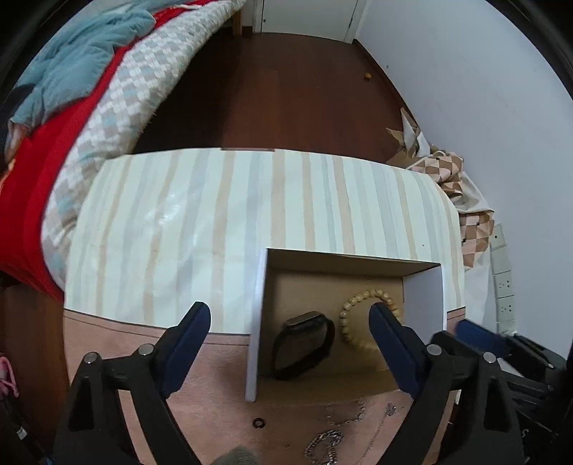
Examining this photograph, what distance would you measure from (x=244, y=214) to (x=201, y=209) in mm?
51

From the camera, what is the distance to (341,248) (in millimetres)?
249

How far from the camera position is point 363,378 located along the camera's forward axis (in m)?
0.187

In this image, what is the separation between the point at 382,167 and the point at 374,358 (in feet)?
0.858

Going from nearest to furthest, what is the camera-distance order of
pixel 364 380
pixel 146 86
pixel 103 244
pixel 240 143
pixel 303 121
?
pixel 364 380 → pixel 103 244 → pixel 146 86 → pixel 240 143 → pixel 303 121

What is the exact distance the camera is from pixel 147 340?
18.8cm

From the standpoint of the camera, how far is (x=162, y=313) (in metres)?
0.201

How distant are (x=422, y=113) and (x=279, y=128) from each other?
0.789 metres

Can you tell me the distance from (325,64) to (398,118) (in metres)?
0.649

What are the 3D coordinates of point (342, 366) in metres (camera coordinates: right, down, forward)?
(0.060, 0.135, 0.207)

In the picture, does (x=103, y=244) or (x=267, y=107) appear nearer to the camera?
(x=103, y=244)

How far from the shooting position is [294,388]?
165mm

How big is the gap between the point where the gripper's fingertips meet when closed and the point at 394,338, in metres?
0.068

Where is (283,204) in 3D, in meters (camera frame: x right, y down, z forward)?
(-0.006, -0.046, 0.256)

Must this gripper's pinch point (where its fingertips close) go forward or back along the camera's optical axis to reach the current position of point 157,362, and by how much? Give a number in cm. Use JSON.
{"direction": "back", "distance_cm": 6.7}

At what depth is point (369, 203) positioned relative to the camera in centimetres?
27.3

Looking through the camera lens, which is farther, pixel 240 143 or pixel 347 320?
pixel 240 143

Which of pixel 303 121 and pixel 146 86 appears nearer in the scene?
pixel 146 86

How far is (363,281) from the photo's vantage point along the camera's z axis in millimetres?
236

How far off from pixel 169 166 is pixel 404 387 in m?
0.324

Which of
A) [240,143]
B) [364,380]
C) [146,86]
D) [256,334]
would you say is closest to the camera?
[256,334]

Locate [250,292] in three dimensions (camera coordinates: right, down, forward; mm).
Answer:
(-39, 51, 221)

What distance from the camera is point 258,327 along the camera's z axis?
0.480 ft

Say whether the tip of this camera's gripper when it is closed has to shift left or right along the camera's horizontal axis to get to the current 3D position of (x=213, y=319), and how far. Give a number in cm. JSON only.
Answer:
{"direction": "left", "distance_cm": 7.6}

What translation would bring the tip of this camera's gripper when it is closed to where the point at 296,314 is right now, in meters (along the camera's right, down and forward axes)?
(0.009, 0.039, 0.089)

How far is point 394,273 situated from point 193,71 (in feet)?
5.021

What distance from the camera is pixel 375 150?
3.030ft
